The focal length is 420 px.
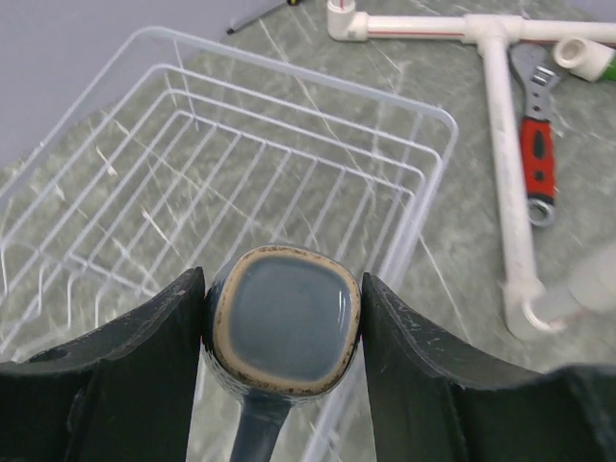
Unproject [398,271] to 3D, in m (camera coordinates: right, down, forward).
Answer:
(0.085, 0.038, 0.387)

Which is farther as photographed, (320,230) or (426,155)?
(426,155)

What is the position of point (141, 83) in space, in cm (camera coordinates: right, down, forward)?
(-20.7, -18.4, 51.5)

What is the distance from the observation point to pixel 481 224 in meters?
0.414

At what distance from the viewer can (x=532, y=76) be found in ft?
1.589

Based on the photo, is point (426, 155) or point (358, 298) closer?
point (358, 298)

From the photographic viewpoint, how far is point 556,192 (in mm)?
427

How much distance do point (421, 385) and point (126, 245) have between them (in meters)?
0.400

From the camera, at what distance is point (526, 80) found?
1.580 ft

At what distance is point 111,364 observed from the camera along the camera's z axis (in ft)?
0.227

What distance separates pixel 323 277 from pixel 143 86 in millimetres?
479

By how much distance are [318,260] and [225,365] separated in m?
0.041

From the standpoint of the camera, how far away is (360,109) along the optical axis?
486 millimetres

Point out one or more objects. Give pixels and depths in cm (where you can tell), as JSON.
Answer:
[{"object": "red-handled wrench", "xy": [537, 144], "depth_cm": 43.6}, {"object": "small grey mug", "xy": [285, 322], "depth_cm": 12.4}, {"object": "white wire dish rack", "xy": [188, 173]}]

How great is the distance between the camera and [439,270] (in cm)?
39.3

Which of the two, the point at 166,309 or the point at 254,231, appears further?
the point at 254,231

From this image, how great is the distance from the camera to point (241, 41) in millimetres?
545

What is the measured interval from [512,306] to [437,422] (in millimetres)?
326
